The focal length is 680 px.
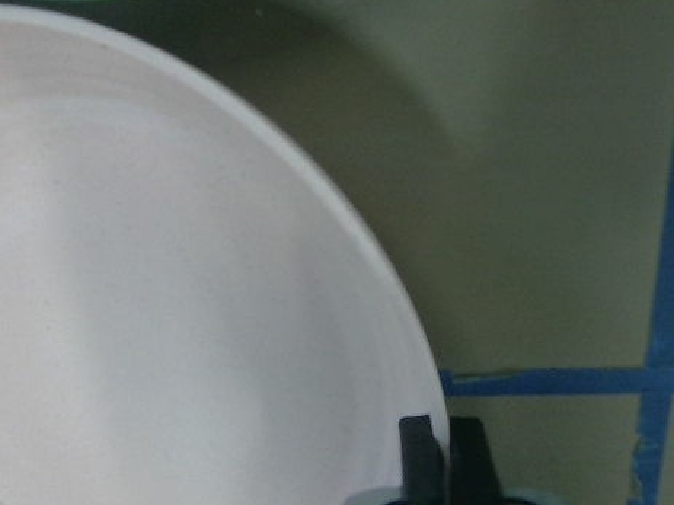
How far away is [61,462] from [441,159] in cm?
15.2

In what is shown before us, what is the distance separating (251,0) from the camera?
0.17 m

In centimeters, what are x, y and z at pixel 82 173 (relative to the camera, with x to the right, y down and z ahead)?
(-6.8, -2.1, 18.9)

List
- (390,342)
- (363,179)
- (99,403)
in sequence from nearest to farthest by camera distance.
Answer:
(390,342) → (363,179) → (99,403)

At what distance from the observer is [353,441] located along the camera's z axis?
191 mm

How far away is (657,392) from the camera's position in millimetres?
214

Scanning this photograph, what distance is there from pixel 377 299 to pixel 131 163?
74 mm

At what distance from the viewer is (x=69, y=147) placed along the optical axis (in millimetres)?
185

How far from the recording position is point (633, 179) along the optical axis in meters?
0.18

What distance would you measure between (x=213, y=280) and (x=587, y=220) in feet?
0.35

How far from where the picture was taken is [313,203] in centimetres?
16.4

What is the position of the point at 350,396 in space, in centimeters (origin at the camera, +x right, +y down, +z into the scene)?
(0.4, 3.9, 18.8)

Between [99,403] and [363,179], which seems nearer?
[363,179]

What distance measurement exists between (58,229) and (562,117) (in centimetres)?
14.4

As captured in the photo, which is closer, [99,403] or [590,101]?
[590,101]

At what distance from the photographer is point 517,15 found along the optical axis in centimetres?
16.9

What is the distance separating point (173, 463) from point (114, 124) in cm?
10.5

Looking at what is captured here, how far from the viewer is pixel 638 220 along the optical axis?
189 millimetres

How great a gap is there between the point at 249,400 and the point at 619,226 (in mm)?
119

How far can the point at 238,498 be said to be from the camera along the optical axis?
211mm

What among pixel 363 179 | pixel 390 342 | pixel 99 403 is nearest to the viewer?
pixel 390 342

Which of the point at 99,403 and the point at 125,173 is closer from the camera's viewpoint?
the point at 125,173

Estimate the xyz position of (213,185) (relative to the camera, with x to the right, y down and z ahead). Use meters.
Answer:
(-0.032, -0.017, 0.178)
